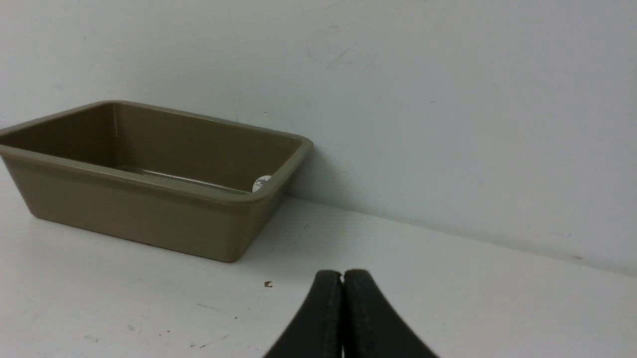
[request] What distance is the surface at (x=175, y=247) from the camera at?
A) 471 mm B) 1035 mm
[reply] A)
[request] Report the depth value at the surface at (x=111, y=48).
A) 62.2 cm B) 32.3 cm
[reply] A)
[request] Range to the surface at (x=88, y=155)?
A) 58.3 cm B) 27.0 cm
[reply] A)
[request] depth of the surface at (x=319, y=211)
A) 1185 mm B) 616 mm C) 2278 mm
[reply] B)
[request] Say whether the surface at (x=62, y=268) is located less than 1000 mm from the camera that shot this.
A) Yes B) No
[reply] A)
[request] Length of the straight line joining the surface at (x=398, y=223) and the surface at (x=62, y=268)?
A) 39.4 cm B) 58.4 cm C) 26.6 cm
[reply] A)
